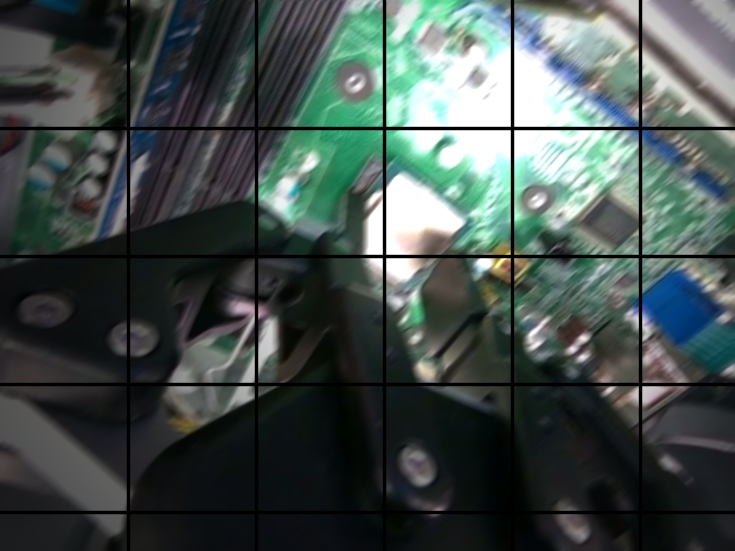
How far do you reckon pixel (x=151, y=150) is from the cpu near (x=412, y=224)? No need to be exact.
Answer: 3 inches
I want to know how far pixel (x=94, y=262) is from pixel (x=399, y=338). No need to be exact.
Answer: 2 inches
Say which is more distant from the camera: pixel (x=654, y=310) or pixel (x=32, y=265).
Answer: Pixel (x=654, y=310)
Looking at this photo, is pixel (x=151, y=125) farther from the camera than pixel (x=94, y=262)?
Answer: Yes
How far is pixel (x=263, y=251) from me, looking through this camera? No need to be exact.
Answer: 4 inches
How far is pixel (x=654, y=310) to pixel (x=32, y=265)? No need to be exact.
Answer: 8 inches
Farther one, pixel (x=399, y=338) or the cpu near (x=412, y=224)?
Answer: The cpu near (x=412, y=224)
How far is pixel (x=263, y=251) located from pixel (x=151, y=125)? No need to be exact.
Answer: 2 inches
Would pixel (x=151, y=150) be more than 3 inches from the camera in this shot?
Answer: Yes
